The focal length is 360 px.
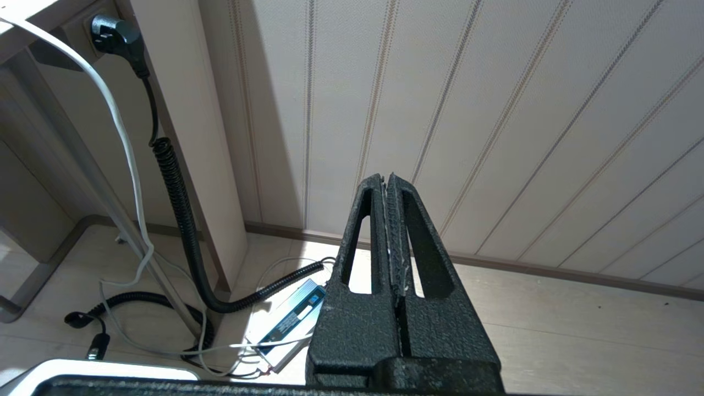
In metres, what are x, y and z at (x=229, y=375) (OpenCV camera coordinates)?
(-0.283, 0.403, 0.801)

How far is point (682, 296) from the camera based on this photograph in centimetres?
99.0

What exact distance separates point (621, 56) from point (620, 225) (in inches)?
17.08

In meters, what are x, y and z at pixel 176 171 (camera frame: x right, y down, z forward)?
(-0.255, -0.040, 0.506)

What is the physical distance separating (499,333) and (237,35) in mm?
904

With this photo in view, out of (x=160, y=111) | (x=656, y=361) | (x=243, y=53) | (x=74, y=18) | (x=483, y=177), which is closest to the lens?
(x=74, y=18)

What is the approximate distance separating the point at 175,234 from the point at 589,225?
1.087 m

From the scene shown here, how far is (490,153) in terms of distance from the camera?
27.22 inches

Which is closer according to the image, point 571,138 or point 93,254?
point 571,138

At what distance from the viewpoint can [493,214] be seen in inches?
32.77

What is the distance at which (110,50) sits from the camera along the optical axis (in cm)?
35.8

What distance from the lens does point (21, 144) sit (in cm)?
78.9

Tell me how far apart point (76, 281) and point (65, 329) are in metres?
0.124

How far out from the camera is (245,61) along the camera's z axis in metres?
0.634

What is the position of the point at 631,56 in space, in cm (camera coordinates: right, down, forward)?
(40.6, -20.8, 50.5)

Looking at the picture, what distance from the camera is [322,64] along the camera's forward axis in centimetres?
61.3

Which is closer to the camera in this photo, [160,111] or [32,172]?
[160,111]

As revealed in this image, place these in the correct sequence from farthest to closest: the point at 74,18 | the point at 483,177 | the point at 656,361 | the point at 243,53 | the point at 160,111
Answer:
the point at 656,361 > the point at 483,177 > the point at 243,53 > the point at 160,111 > the point at 74,18

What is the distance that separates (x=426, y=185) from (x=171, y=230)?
29.44 inches

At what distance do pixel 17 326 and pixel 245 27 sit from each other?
880 mm

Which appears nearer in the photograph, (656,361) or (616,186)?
(616,186)

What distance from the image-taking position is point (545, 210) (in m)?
0.783

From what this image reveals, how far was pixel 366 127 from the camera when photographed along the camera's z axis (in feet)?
2.312
